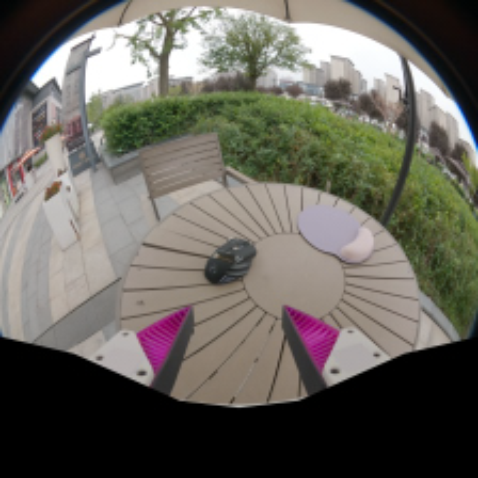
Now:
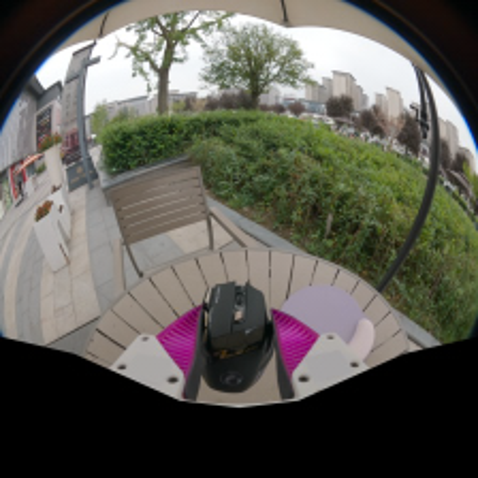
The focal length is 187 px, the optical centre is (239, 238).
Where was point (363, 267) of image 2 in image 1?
hidden
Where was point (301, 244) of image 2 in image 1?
hidden
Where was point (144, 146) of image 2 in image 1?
[148, 126]
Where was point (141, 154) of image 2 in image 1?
[146, 134]
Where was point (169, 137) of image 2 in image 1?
[173, 117]
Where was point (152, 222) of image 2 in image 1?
[176, 179]
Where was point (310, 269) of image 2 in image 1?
[315, 198]
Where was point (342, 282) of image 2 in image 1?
[341, 206]
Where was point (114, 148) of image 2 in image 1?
[120, 129]
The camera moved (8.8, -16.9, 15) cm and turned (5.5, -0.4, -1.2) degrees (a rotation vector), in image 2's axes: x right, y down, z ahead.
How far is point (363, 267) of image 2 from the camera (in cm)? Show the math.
In image 1: hidden, so can't triangulate
Estimated depth ≈ 134.4 cm
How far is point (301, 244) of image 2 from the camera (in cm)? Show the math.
In image 1: hidden, so can't triangulate
Estimated depth ≈ 171.4 cm
